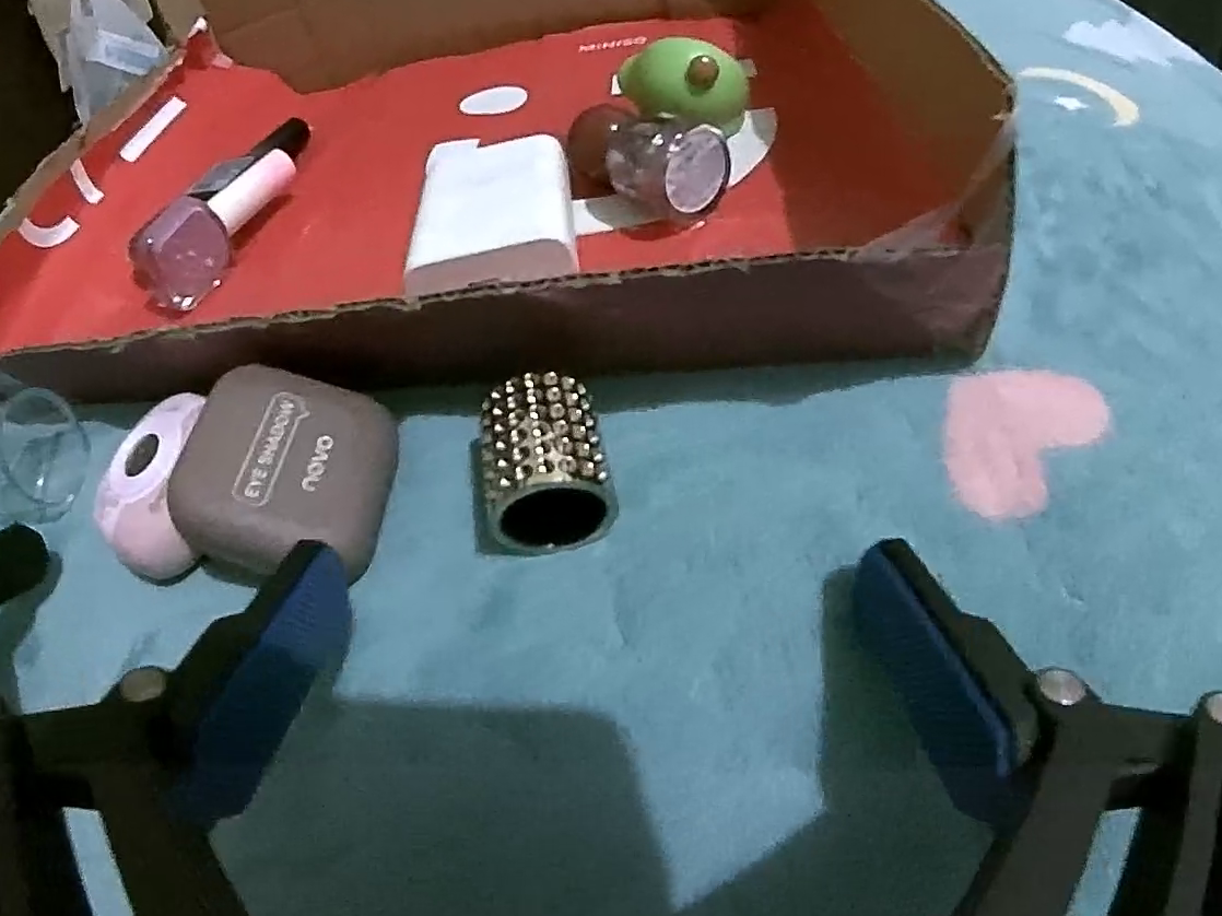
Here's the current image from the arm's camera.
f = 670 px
Operator: If this photo were converted to a disparity image with closer points shown lighter, which would be lighter, the studded cylinder at pixel (545, 471) or the green avocado toy?
1: the studded cylinder
2: the green avocado toy
Robot: 1
Operator: Does reaching the studded cylinder at pixel (545, 471) with the camera take a longer move than reaching the green avocado toy?
1: no
2: yes
Robot: 1
